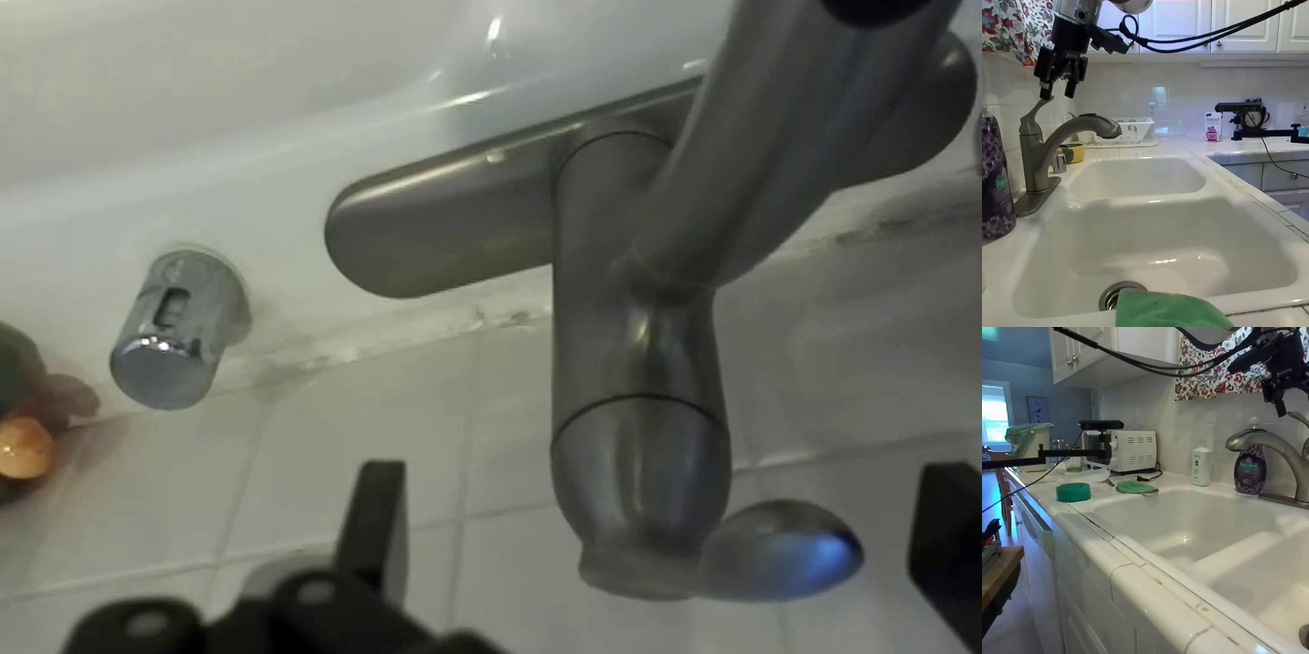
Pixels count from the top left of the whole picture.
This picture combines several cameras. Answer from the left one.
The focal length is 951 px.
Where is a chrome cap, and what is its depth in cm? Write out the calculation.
Location: (176, 336)
Endpoints: (132, 308), (225, 351)
Span in the image = sqrt((225 - 132)^2 + (351 - 308)^2) = 102 px
Physical span ≈ 4.1 cm
Distance from the camera = focal length * physical span / span in the image = 951 * 4.1 / 102 = 38.2 cm
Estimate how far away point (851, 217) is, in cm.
38.9
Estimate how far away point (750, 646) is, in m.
0.29
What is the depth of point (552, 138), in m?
0.37
